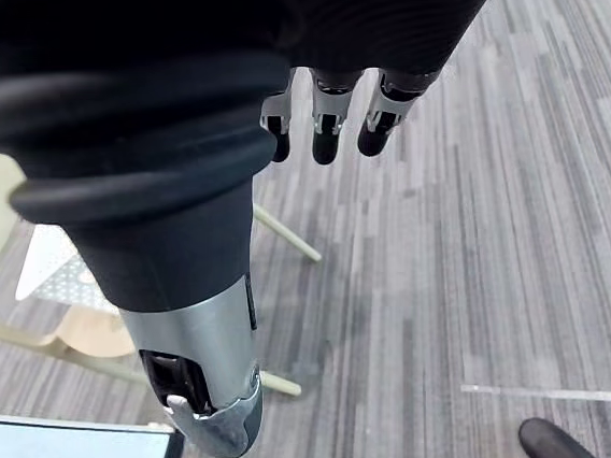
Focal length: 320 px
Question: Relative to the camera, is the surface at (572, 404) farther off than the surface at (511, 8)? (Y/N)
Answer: N

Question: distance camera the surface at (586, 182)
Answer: 671mm

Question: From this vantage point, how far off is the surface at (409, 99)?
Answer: 129mm

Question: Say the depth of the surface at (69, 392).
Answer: 1198mm

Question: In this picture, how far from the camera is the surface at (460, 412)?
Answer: 582mm

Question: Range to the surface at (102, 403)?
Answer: 1072mm

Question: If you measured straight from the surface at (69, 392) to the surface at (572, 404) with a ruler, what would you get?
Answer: 1519mm

